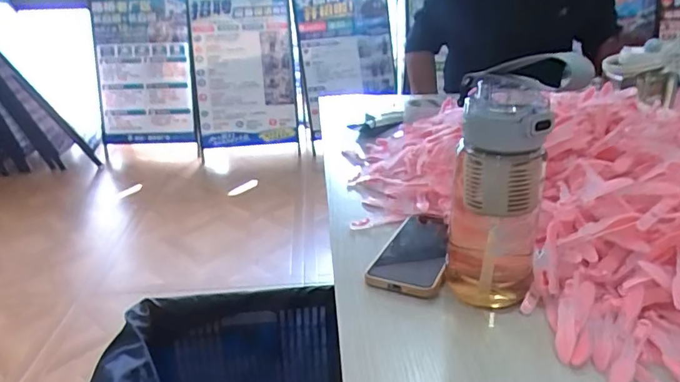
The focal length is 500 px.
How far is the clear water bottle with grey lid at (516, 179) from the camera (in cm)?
47.9
